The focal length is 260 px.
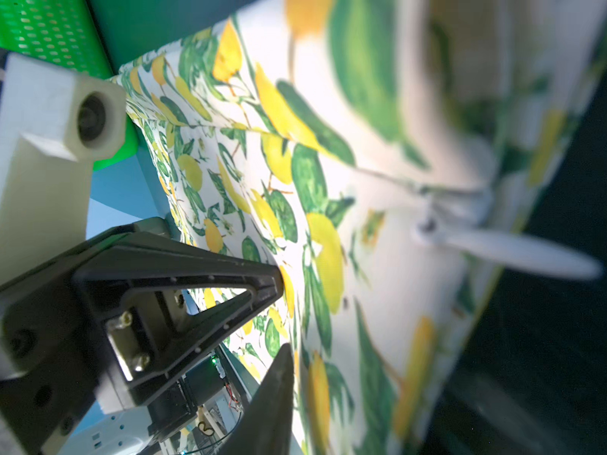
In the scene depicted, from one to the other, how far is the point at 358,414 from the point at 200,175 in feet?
0.479

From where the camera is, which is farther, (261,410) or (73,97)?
(73,97)

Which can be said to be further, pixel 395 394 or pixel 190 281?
pixel 190 281

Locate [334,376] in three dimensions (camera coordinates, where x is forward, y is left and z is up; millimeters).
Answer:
(81, -10, -43)

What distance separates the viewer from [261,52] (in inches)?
2.01

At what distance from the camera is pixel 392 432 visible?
0.066 m

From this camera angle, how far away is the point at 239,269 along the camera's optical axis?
119mm

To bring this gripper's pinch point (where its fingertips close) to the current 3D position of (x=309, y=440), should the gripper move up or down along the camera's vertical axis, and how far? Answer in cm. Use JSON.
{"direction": "down", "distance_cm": 2.9}

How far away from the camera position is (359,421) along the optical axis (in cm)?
7.4

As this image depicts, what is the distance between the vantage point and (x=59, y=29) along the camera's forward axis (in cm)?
33.4

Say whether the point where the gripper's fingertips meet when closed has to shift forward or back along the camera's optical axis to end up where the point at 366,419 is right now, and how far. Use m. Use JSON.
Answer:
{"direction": "back", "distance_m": 0.025}

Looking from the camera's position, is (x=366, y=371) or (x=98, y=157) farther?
(x=98, y=157)

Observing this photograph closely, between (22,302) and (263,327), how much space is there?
10.5 cm

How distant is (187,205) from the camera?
0.204 m

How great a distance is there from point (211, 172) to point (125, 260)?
59 millimetres

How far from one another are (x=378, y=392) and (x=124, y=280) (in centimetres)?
10.5

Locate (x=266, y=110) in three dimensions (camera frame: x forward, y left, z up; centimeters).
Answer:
(6.6, 0.9, 2.9)

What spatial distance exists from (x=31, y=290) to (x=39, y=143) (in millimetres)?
52

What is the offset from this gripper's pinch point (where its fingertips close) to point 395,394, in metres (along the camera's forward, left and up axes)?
(-0.031, -0.016, 0.004)

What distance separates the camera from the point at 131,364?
0.117m

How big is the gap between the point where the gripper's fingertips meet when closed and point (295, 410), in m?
0.034

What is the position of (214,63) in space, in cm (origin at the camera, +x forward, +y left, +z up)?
(7.0, 2.4, 4.3)

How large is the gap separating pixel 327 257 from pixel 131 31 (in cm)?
26.7

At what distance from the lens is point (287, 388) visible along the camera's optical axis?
0.276 feet

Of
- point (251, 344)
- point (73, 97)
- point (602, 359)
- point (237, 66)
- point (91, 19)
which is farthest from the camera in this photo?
point (91, 19)

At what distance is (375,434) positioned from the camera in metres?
0.070

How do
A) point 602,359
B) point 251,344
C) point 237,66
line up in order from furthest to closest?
point 251,344 > point 237,66 > point 602,359
